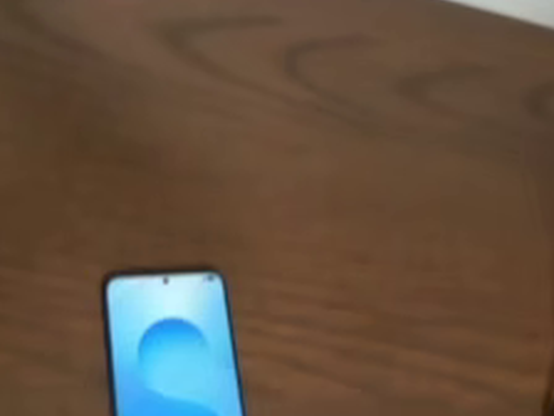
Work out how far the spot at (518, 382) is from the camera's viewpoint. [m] 0.58 m
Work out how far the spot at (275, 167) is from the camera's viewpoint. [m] 0.56 m
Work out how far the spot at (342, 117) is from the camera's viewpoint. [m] 0.60 m
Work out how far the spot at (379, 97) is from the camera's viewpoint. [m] 0.63 m
